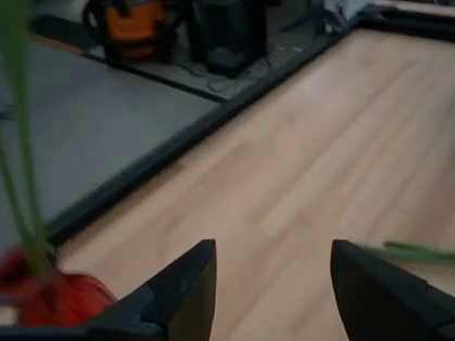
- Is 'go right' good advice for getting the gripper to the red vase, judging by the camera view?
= no
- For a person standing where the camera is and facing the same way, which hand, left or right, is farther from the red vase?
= right
